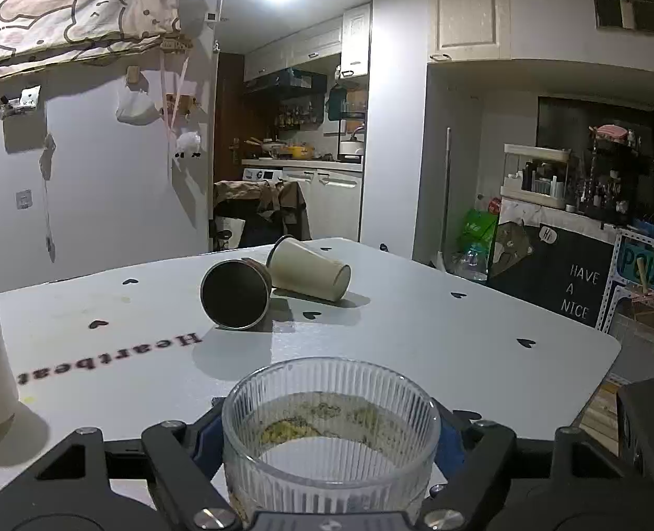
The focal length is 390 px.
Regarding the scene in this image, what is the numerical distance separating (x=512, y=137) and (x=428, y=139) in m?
0.527

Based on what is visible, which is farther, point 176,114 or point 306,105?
point 306,105

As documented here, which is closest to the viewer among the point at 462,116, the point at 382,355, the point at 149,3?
the point at 382,355

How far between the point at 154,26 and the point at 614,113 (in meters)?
1.896

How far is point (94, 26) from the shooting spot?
0.895m

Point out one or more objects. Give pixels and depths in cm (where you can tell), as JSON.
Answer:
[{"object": "cream cup", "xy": [308, 271], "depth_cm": 53.5}, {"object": "ribbed clear glass goblet", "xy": [330, 434]}, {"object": "white table", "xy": [460, 330], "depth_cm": 47.6}, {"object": "dark metal cup", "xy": [234, 296], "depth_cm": 44.3}]

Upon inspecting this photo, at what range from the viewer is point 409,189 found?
1.972m

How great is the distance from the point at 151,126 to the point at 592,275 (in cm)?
172.1

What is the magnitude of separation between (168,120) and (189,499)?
52.54 inches

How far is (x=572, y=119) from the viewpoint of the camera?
1.545 meters

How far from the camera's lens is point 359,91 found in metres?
2.664

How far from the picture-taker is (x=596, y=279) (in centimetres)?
128.9

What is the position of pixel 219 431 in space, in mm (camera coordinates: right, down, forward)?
(-35, 53, 114)

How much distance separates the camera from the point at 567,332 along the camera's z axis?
1.601 ft

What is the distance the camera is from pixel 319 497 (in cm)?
8.7

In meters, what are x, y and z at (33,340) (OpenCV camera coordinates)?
(-0.367, 0.080, 0.379)

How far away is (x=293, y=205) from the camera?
5.429 ft

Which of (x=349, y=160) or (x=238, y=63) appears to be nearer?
(x=349, y=160)
